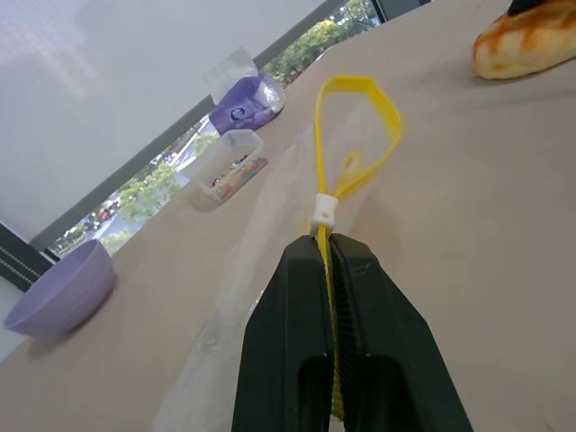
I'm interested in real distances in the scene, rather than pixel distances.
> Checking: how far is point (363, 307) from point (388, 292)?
It comes to 0.3 in.
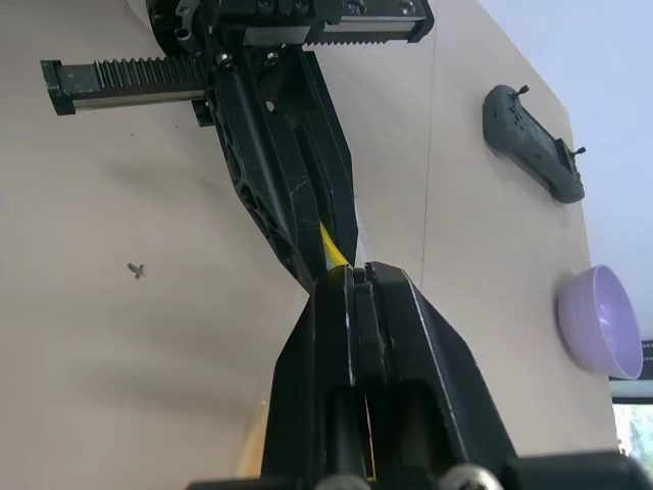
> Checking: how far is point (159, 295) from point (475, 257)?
It comes to 11.6 in.
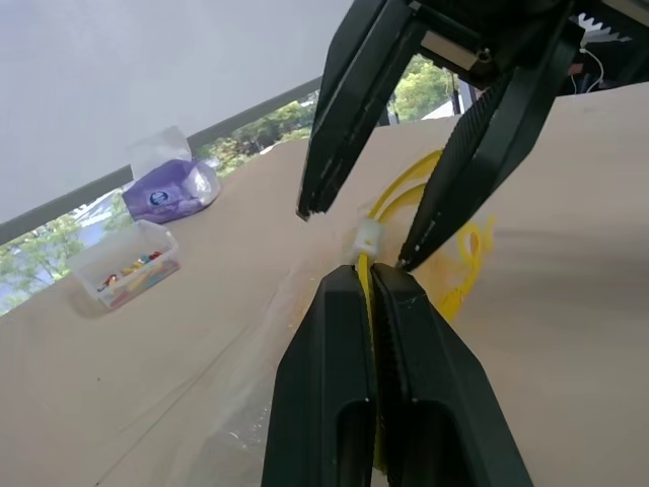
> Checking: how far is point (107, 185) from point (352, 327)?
It comes to 31.9 in.
